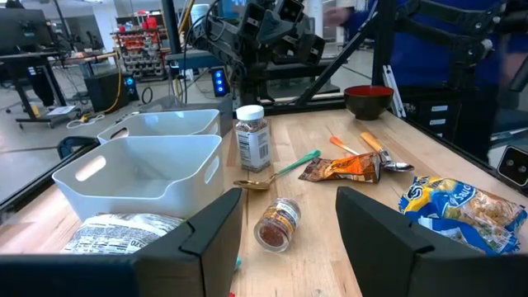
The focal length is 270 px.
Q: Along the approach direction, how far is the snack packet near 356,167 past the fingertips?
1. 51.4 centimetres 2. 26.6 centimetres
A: 2. 26.6 centimetres
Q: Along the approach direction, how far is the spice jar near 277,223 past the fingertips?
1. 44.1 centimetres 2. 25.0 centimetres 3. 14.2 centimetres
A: 3. 14.2 centimetres
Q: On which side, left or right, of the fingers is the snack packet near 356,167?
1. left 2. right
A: 2. right
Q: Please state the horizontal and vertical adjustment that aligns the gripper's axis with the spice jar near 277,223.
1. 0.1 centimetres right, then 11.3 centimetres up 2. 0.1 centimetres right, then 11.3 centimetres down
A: 2. 0.1 centimetres right, then 11.3 centimetres down
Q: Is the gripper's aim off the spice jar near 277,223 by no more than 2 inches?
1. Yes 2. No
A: 2. No
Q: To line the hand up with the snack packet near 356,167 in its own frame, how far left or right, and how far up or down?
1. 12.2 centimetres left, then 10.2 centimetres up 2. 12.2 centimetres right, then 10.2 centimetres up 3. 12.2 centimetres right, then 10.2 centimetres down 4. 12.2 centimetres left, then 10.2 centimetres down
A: 3. 12.2 centimetres right, then 10.2 centimetres down
